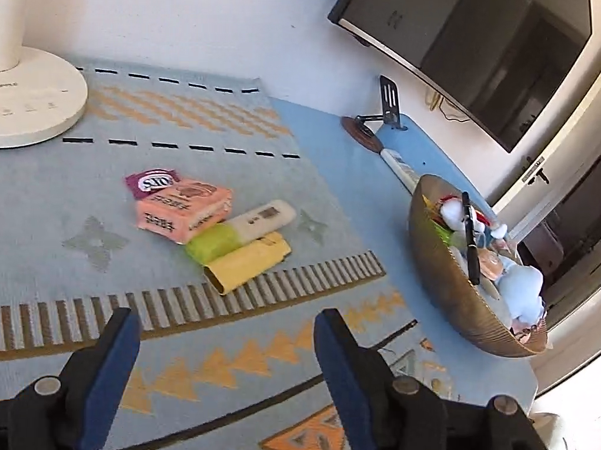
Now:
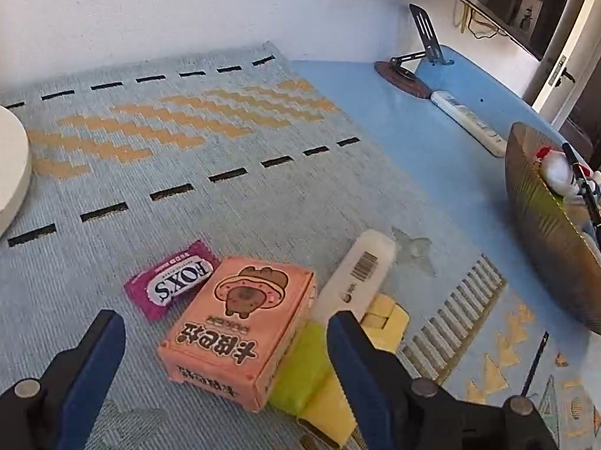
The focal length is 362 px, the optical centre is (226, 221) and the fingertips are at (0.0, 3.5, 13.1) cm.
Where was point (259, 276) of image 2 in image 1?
[201, 186]
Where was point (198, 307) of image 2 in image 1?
[165, 191]
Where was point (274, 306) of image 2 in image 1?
[205, 196]
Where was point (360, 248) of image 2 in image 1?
[269, 204]
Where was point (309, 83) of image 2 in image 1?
[276, 114]
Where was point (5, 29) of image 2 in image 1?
[85, 16]
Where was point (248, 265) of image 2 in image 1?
[197, 182]
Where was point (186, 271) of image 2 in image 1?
[162, 178]
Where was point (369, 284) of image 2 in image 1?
[268, 222]
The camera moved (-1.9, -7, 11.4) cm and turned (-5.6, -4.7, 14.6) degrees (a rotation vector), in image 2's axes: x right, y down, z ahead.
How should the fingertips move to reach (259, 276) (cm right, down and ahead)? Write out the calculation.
Match in image 1: (201, 186)
Lens distortion: small
Corrected for the turn = (201, 186) rotated by (5.6, 4.7, -14.6) degrees = (218, 154)
Shift in y = 154 − 276 = -122 px
Pixels from centre = 154 − 221 = -67 px
Depth = (focal length × move down − pixels from centre × move ahead) / shift = (362 × (-7) − (-67) × 11.4) / (-122) = (-2534 − (-763.8)) / (-122) = -1770.2 / (-122) = 14.5 cm
Right of the camera = (x − centre x) × depth / focal length = (259 − 226) × 14.5 / 362 = 1.3 cm
Down from the camera = (y − centre y) × depth / focal length = (276 − 221) × 14.5 / 362 = 2.2 cm
From the fingertips = (right, down, depth) − fingertips = (1.3, 2.2, 14.5) − (0.0, 3.5, 13.1) = (1.3, -1.3, 1.4) cm
Between the fingers? no
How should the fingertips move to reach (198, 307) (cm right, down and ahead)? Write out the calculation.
Match in image 1: (165, 191)
Lens distortion: small
Corrected for the turn = (165, 191) rotated by (5.6, 4.7, -14.6) degrees = (184, 169)
Shift in y = 169 − 307 = -138 px
Pixels from centre = 169 − 221 = -52 px
Depth = (focal length × move down − pixels from centre × move ahead) / shift = (362 × (-7) − (-52) × 11.4) / (-138) = (-2534 − (-592.8)) / (-138) = -1941.2 / (-138) = 14.1 cm
Right of the camera = (x − centre x) × depth / focal length = (198 − 226) × 14.1 / 362 = -1.1 cm
Down from the camera = (y − centre y) × depth / focal length = (307 − 221) × 14.1 / 362 = 3.3 cm
From the fingertips = (right, down, depth) − fingertips = (-1.1, 3.3, 14.1) − (0.0, 3.5, 13.1) = (-1.1, -0.2, 1.0) cm
Between the fingers? maybe
